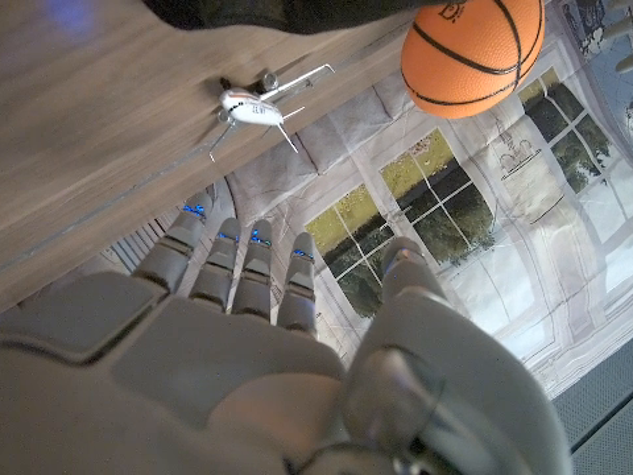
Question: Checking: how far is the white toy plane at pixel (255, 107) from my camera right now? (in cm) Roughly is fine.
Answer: 20 cm.

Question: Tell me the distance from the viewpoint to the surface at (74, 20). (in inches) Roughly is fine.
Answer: 3 in.

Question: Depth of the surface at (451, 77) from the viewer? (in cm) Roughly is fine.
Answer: 28 cm.

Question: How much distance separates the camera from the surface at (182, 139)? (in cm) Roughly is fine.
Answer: 23 cm.

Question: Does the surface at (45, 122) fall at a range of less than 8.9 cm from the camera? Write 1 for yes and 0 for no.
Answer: 0

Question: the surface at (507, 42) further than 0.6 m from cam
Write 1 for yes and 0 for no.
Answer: 0

